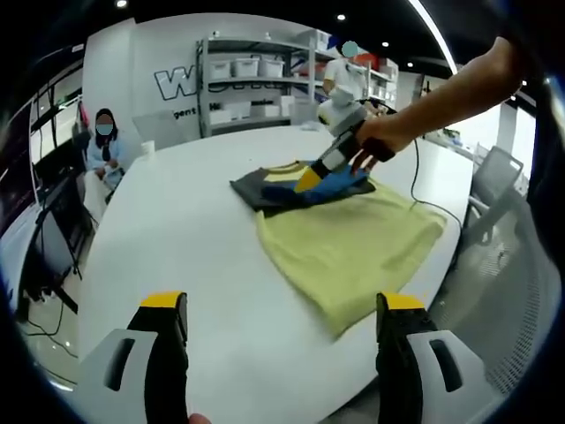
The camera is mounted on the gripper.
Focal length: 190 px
**Question:** For this photo, is the cup seen at [146, 147] or the spot at pixel [285, 84] closer to the camera?
**Answer:** cup seen at [146, 147]

**Question:** Between the spot at pixel [247, 96] and the spot at pixel [185, 197], which is at greater depth?
**Answer:** spot at pixel [247, 96]

**Question:** Which is closer to where the photo was taken from, the blue panel seen at [340, 185] or the spot at pixel [197, 126]?
**Answer:** blue panel seen at [340, 185]

**Question:** Is the spot at pixel [280, 89] nearer to the camera than the spot at pixel [333, 354], or the other way round?
**Answer:** spot at pixel [333, 354]

**Question:** Please tell me the depth of the spot at pixel [378, 280] as seen from the camera. Measure in centimeters.
**Answer:** 20.1

**Question:** What is the direct line distance between the cup seen at [146, 147] and the blue panel seen at [340, 185]? Measure in centimeters.
**Answer:** 86.4

